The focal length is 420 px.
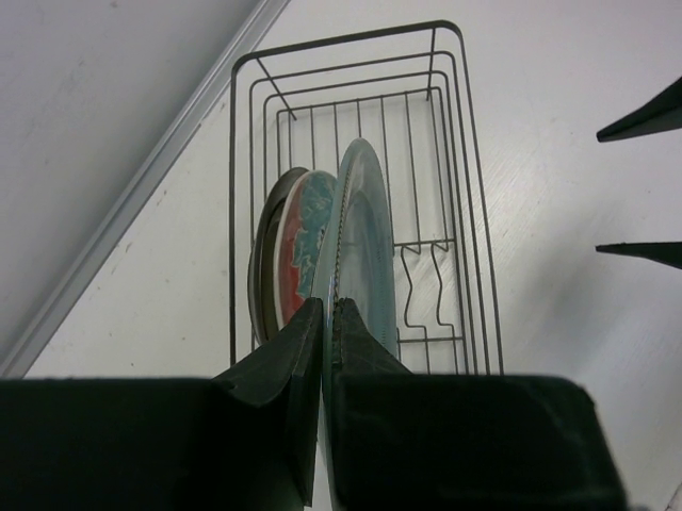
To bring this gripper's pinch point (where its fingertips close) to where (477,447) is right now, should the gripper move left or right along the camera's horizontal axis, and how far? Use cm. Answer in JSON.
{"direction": "right", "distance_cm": 1.6}

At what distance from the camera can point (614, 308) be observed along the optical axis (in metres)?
0.441

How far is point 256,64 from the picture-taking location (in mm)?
573

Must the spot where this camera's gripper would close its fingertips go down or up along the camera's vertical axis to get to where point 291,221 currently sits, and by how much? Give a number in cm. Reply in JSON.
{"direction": "up", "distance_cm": 4.7}

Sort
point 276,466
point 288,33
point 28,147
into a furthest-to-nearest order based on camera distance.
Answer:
point 288,33, point 28,147, point 276,466

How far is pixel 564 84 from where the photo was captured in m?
0.491

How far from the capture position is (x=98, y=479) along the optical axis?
30 millimetres

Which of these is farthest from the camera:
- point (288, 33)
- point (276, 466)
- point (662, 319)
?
point (288, 33)

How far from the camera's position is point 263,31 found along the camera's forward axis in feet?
1.916

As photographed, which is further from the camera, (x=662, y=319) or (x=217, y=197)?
(x=217, y=197)

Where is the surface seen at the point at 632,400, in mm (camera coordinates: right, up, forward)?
(298, -144, 424)

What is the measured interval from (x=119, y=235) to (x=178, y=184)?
111mm

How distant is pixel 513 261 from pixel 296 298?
26.3 cm

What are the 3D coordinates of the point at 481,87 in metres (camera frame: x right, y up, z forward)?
(0.169, 0.214, 0.509)

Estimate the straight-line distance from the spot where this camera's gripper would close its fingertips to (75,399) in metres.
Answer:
0.117

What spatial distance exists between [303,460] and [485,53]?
0.553 meters

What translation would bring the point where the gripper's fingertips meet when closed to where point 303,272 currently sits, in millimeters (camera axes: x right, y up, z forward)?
(-30, 7, 213)

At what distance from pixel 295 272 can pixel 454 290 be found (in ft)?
0.692

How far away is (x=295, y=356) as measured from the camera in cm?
9.2

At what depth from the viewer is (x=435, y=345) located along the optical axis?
0.469 meters

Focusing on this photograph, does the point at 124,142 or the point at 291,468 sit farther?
the point at 124,142

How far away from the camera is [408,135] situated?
0.513 m

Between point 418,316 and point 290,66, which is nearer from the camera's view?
point 418,316

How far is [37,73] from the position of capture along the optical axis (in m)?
0.446

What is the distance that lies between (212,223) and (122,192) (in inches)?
6.63

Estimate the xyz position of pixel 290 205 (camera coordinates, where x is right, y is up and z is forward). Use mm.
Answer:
(-41, 42, 318)

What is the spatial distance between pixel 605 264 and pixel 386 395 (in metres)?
0.503
